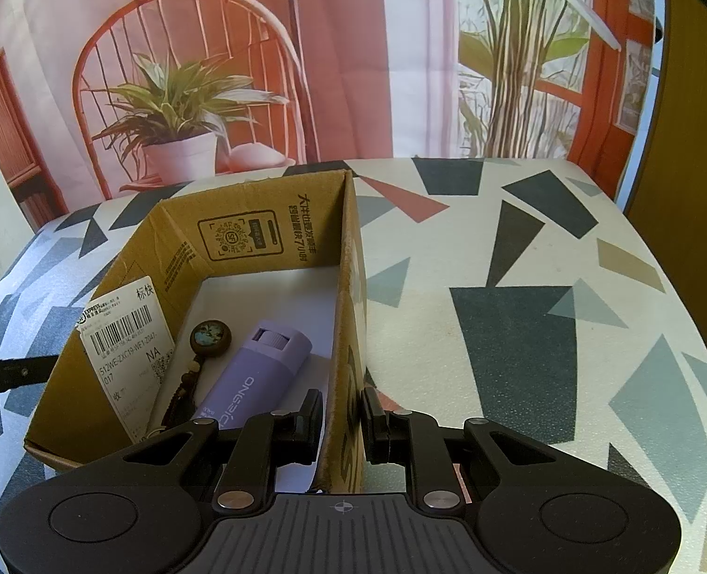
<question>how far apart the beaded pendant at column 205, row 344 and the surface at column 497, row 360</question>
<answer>21.1 centimetres.</answer>
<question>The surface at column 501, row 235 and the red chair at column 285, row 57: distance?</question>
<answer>39.5 centimetres.</answer>
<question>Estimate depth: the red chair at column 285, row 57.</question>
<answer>43.7 centimetres.</answer>
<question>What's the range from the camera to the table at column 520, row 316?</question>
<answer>27.3 centimetres.</answer>
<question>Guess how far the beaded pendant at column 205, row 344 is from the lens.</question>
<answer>22.4 centimetres.</answer>
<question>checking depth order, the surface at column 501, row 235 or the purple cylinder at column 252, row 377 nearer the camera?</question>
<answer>The purple cylinder at column 252, row 377.</answer>
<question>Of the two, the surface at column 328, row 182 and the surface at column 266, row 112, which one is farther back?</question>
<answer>The surface at column 266, row 112.</answer>
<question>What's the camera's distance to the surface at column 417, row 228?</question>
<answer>37.3 centimetres.</answer>
